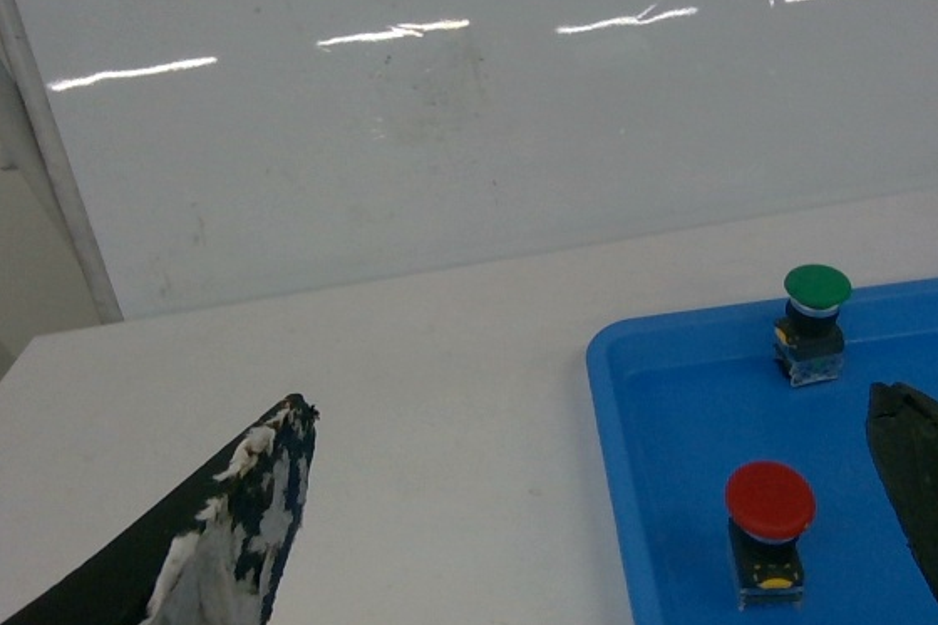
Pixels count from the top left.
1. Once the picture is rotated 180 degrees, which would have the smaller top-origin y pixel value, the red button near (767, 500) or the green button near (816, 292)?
the red button
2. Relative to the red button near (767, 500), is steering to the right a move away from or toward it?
toward
